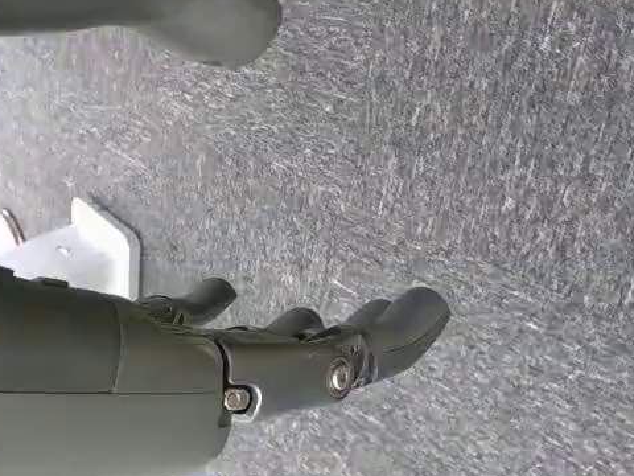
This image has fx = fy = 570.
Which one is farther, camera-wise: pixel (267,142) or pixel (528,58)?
pixel (267,142)
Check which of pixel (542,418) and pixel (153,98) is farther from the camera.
pixel (153,98)
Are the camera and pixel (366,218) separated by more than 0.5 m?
yes
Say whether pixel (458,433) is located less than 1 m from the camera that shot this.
yes
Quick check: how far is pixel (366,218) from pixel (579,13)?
0.350 m
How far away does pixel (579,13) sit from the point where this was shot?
0.543 m
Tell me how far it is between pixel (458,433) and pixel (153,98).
0.779 m
